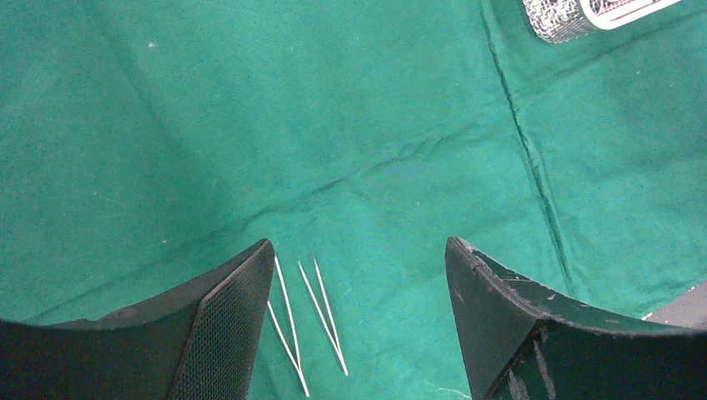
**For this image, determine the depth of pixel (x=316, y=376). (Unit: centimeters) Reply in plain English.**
Close to 32.9cm.

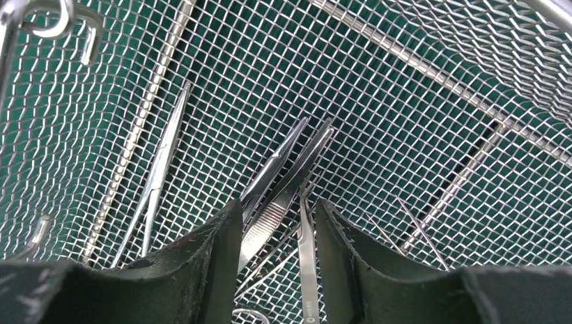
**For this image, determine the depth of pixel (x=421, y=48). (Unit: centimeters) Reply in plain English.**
Close to 13.6cm.

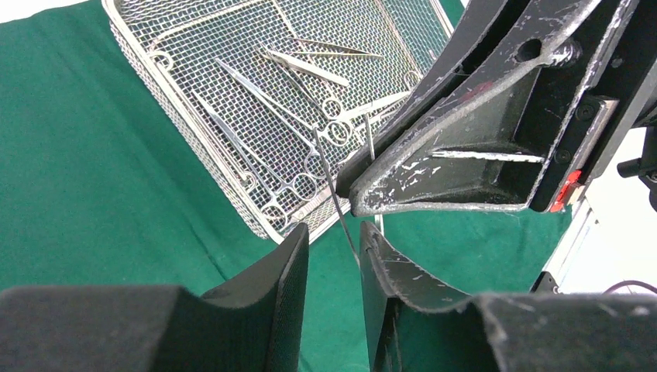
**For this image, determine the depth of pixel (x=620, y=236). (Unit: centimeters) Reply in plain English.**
Close to 66.5cm.

